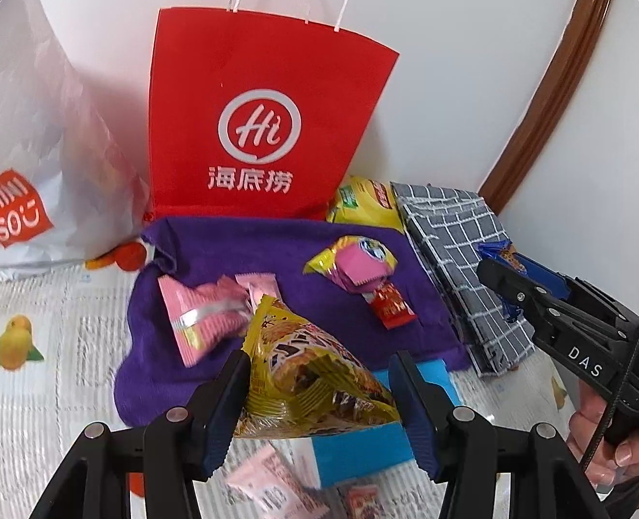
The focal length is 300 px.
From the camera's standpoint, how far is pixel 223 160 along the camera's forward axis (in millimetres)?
294

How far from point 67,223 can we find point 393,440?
363 millimetres

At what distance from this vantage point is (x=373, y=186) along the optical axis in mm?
481

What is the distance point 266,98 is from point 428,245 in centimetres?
28.6

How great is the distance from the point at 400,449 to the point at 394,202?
1.264ft

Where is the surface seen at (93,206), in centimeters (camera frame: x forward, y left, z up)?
(23.8, 23.1, 6.0)

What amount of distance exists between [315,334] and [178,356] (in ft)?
0.55

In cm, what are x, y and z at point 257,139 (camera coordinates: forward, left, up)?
(28.6, 6.4, 12.5)

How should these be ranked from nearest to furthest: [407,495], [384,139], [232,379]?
[232,379] → [407,495] → [384,139]

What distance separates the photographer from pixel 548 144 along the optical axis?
19.34 inches

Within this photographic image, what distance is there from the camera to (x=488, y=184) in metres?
0.63

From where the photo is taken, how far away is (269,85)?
0.800ft

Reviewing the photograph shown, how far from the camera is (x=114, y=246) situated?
300 mm

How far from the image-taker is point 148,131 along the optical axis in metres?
0.24

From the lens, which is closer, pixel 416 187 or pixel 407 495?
pixel 407 495

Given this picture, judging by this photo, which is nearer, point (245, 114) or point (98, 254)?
point (245, 114)

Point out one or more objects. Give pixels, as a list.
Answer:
- fruit-print tablecloth [60,355]

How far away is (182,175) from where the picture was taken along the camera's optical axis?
290 millimetres
